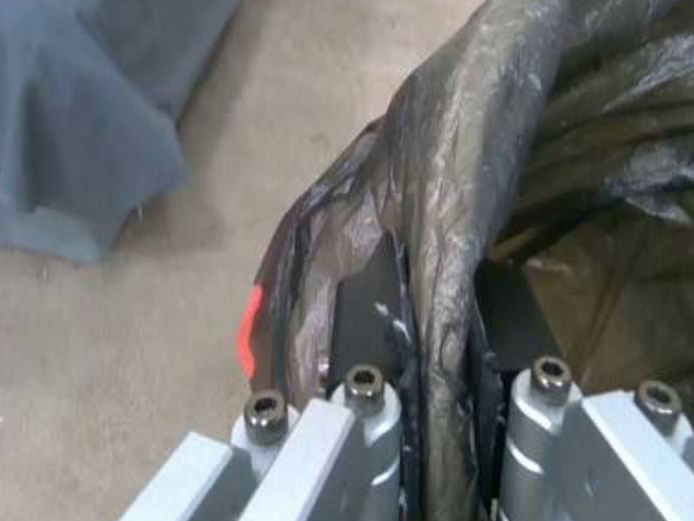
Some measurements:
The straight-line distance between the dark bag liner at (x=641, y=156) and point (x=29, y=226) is 640 mm.
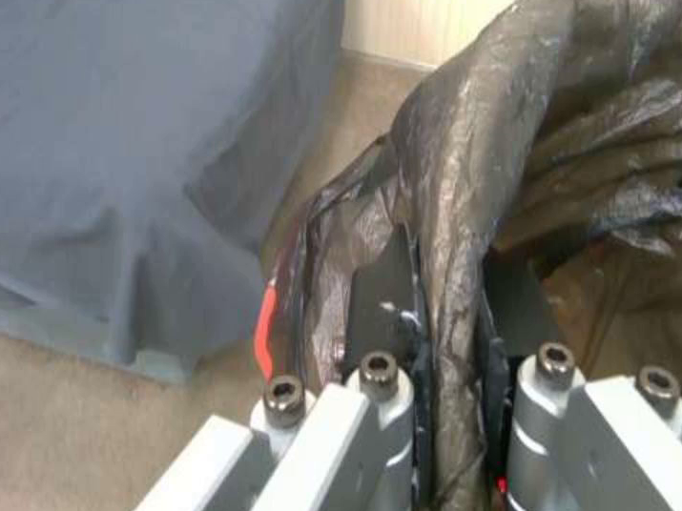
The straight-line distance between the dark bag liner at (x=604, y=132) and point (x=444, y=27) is 979 mm.
